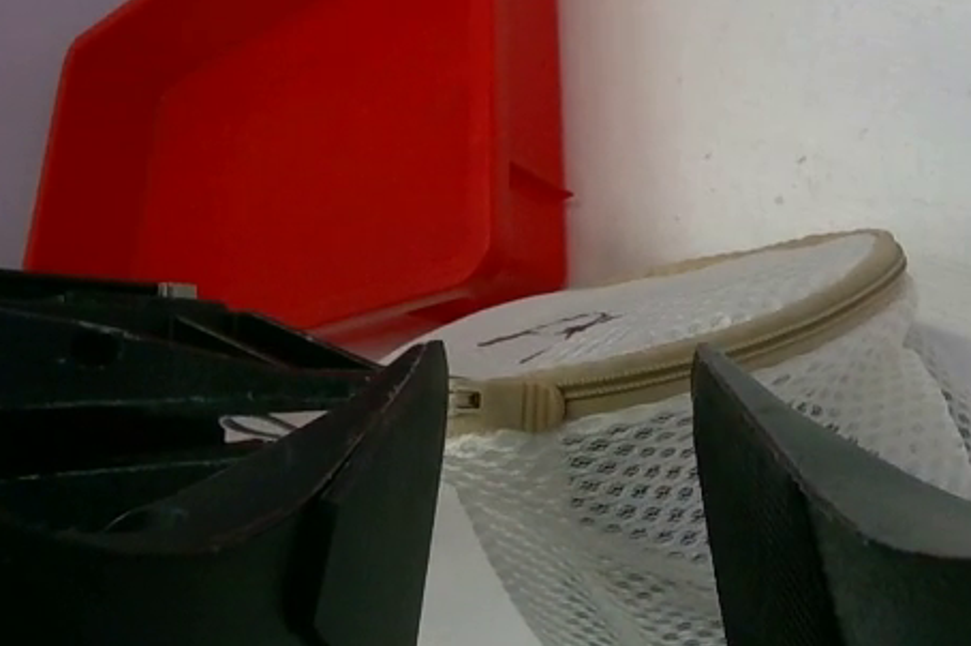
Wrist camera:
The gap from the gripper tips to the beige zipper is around 2.1 centimeters.
